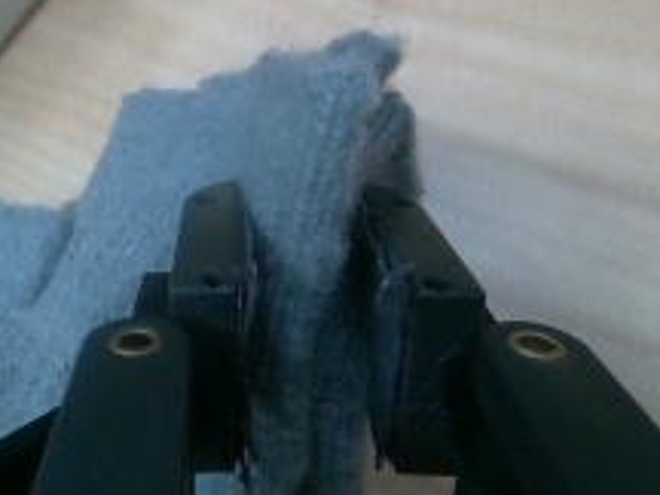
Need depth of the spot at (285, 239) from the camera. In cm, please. 9.8
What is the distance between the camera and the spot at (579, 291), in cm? 16.4
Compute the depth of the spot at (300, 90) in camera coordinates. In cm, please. 10.9
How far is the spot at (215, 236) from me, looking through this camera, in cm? 8.9
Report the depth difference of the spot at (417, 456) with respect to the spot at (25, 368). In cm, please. -4.9
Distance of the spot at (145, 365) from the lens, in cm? 6.6
